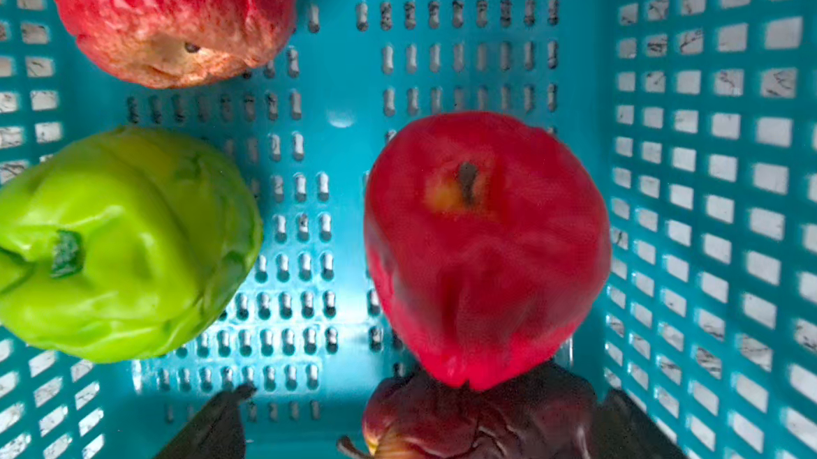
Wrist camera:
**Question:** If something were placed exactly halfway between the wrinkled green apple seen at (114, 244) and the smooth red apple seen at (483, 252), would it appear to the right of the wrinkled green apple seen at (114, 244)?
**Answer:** yes

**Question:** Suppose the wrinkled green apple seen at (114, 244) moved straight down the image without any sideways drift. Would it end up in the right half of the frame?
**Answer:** no

